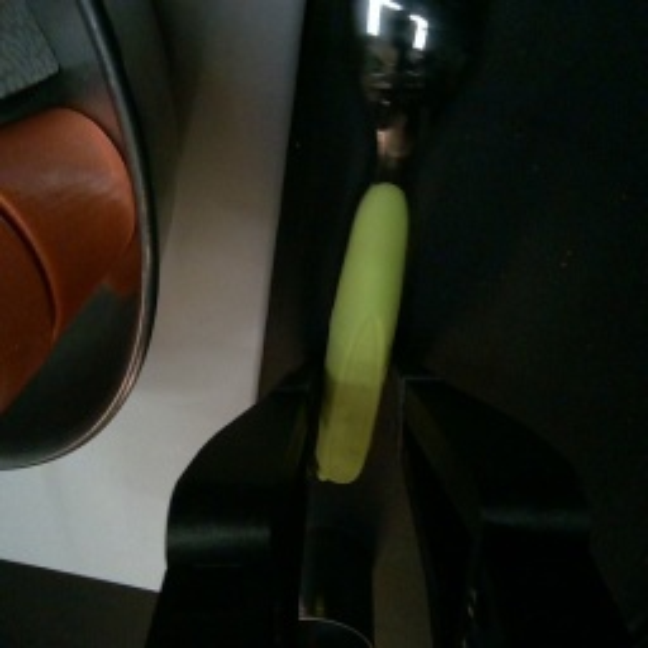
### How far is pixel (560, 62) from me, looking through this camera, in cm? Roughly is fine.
Its depth is about 10 centimeters.

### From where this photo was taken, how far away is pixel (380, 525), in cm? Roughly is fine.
Its depth is about 19 centimeters.

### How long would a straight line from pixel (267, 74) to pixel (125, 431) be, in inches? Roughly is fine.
About 5 inches apart.

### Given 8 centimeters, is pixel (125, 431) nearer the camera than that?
no

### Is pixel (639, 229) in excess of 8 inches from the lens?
no

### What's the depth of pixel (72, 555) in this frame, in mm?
Somewhere near 209 millimeters.

